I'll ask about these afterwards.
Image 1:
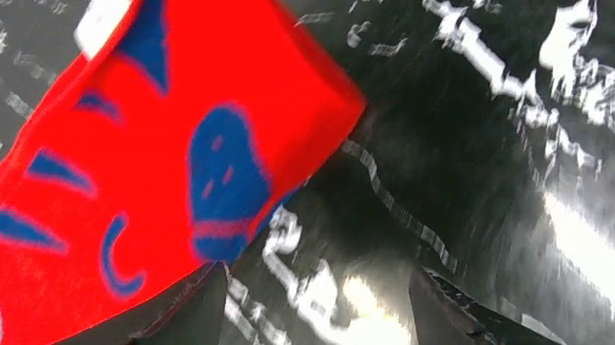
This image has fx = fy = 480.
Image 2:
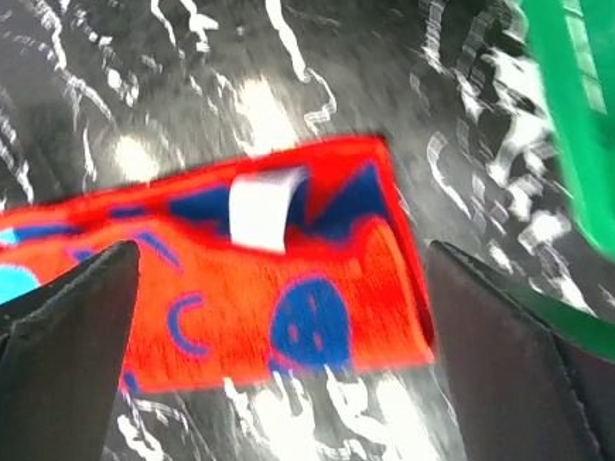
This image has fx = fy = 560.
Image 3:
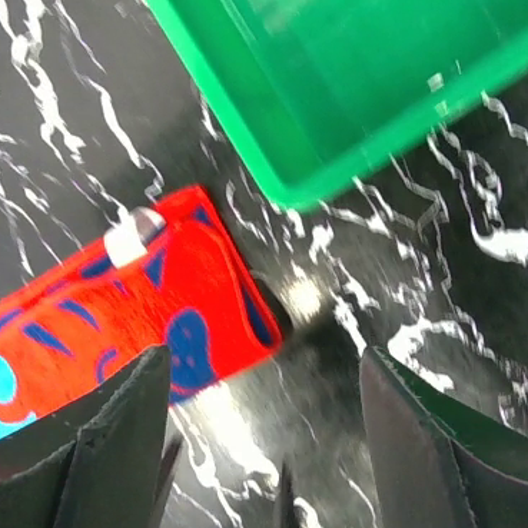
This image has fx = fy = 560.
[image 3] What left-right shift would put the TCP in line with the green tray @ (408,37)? 7.2 cm right, more or less.
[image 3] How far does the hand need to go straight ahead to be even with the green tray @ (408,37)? 19.6 cm in the pointing direction.
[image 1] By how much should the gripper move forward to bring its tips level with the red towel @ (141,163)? 8.1 cm ahead.
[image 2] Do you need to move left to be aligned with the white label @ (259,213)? yes
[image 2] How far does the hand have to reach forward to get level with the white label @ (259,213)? 6.9 cm.
